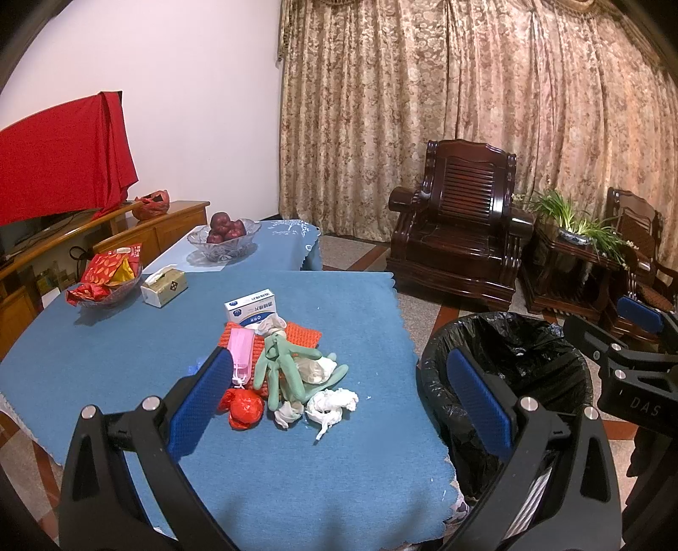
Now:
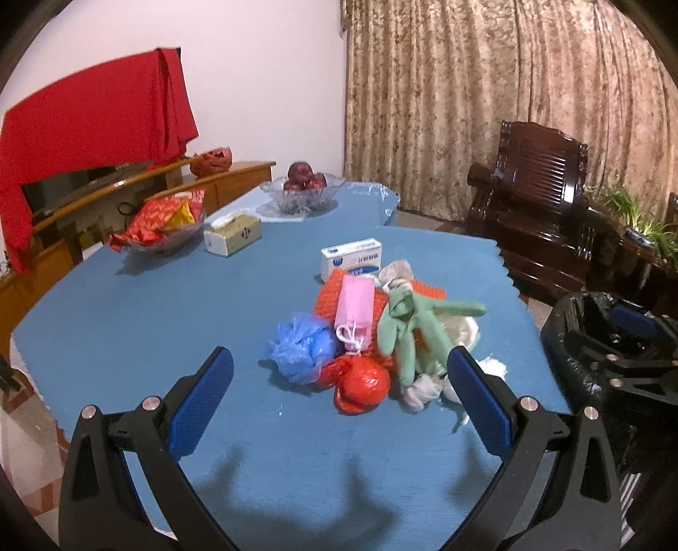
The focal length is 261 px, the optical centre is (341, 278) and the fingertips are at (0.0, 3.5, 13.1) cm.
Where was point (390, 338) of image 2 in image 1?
[260, 376]
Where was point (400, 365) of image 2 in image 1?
[269, 395]
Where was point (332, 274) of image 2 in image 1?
[227, 325]
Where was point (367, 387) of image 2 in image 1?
[244, 411]
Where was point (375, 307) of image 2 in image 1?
[254, 351]
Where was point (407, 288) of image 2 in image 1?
[276, 336]
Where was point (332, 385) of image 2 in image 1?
[227, 409]
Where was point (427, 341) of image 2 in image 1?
[286, 378]
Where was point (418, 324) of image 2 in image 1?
[280, 365]
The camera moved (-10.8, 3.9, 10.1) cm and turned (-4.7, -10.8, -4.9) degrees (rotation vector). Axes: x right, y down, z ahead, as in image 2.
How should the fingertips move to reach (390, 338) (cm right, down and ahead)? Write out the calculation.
In image 1: (260, 376)
Lens distortion: too large to triangulate
Depth by eye ≈ 26.2 cm
Right of the camera ≈ 5.0 cm
Down from the camera ≈ 6.3 cm
From the fingertips = (right, down, depth) - fingertips = (5.0, 6.3, 26.2) - (0.0, 3.5, 13.1) = (5.0, 2.8, 13.1) cm
Would closing now pinch that exact spot? no
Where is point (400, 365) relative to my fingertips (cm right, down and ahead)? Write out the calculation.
In image 1: (269, 395)
Lens distortion: too large to triangulate
Depth by eye ≈ 24.9 cm
Right of the camera ≈ 5.9 cm
Down from the camera ≈ 8.8 cm
From the fingertips = (right, down, depth) - fingertips = (5.9, 8.8, 24.9) - (0.0, 3.5, 13.1) = (5.9, 5.3, 11.8) cm
Would closing now pinch that exact spot? no
